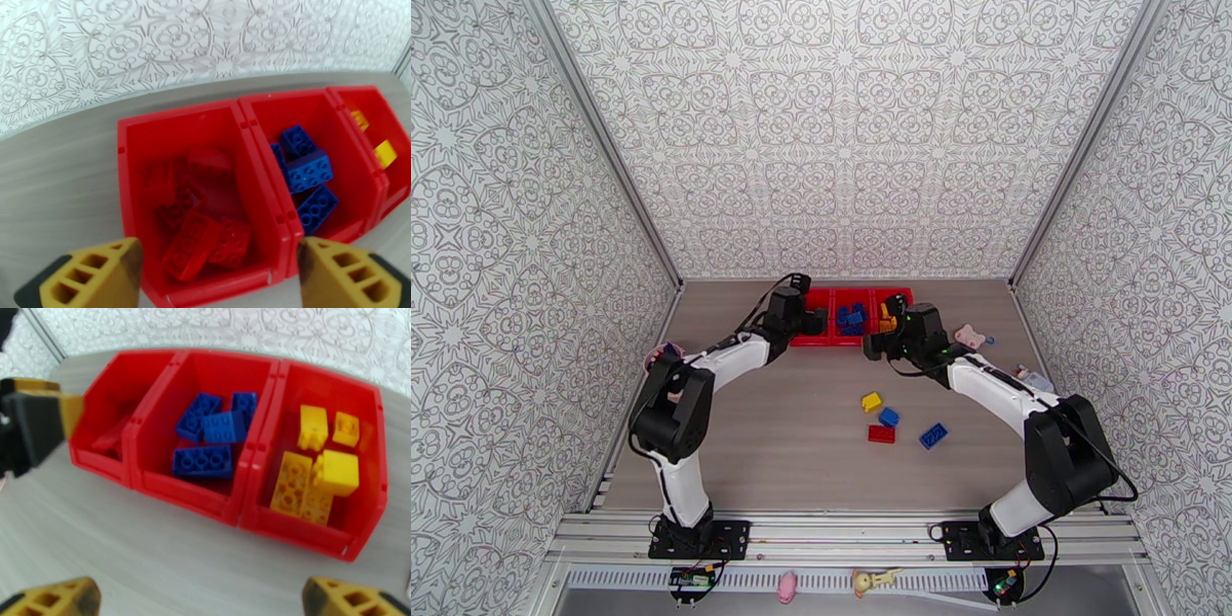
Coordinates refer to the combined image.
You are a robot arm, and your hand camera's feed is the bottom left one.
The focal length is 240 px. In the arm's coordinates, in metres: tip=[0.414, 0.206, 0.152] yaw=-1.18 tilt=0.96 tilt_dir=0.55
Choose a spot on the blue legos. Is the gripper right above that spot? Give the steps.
Blue legos: pixel (219, 428)
Spot straight below the gripper: (237, 590)
Error right in the picture ~ -0.006 m
Error up in the picture ~ 0.164 m
Picture right, in the arm's axes = (cos(yaw), sin(yaw)) = (cos(-1.18), sin(-1.18)) = (0.381, -0.925)
Picture up, in the arm's axes = (-sin(yaw), cos(yaw)) = (0.925, 0.381)
Move = error right * picture right + error up * picture up = -0.006 * (0.381, -0.925) + 0.164 * (0.925, 0.381) = (0.149, 0.068) m
Goal = tip + move = (0.414, 0.206) + (0.149, 0.068) = (0.563, 0.274) m
Distance to move = sqrt(0.149**2 + 0.068**2) = 0.164 m
Lined up (within 0.02 m)? 0.164 >= 0.02, so no
